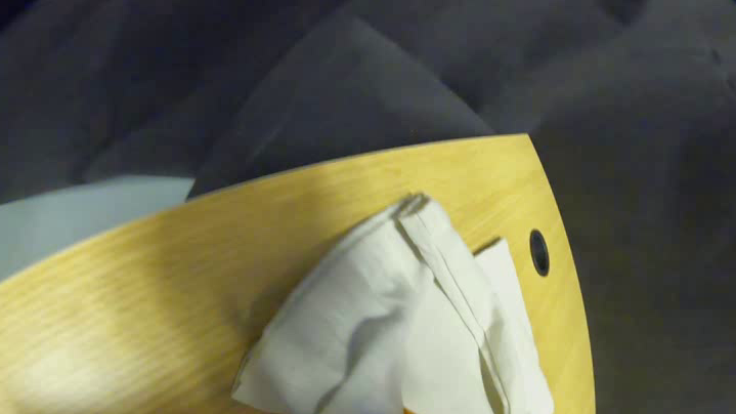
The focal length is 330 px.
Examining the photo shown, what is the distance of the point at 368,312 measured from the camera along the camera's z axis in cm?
12.9

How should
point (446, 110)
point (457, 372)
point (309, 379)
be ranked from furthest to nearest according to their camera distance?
point (446, 110) → point (457, 372) → point (309, 379)

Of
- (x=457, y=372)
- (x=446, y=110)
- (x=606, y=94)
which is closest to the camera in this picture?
(x=457, y=372)

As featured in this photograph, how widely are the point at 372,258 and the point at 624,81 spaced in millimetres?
325

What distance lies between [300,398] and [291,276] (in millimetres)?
55

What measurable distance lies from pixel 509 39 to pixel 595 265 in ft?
1.041

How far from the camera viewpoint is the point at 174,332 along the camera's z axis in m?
0.092

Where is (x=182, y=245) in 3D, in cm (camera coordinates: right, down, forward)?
(-6.8, 1.2, 10.7)

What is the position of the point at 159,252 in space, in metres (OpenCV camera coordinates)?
(-0.075, 0.014, 0.100)

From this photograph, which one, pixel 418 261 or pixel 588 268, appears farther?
pixel 588 268

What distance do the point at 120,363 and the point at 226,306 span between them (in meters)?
0.048

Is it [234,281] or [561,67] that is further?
[561,67]

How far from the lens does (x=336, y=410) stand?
9.3cm

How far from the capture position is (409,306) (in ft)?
0.459

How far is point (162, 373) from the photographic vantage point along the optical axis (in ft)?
0.265

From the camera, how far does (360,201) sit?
16.8 centimetres

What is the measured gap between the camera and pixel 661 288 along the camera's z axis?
25.0cm

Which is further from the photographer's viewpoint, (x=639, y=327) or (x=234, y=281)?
(x=639, y=327)

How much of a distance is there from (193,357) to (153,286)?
0.103 ft

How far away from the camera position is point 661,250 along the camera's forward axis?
0.248 m

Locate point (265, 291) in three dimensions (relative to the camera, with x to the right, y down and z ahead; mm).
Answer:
(-40, 35, 118)

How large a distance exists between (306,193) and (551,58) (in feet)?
1.059

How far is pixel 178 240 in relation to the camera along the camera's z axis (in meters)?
0.106
